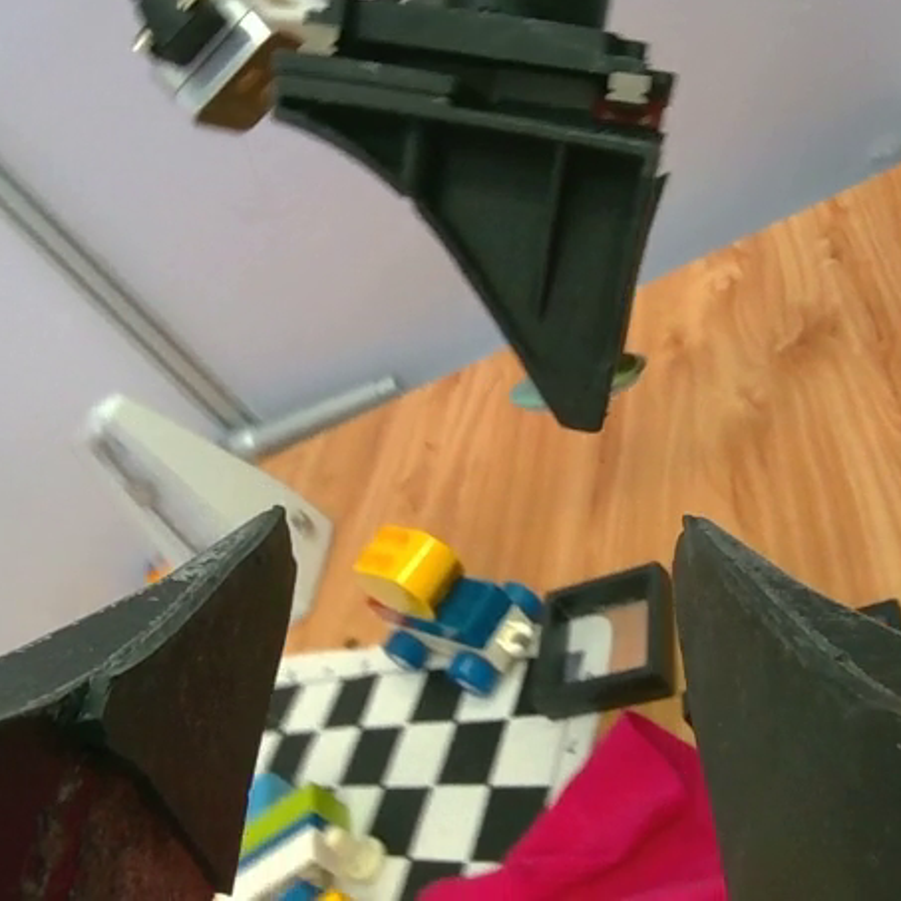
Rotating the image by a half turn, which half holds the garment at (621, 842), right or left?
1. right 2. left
2. left
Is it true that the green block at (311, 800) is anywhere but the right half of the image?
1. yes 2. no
1. yes
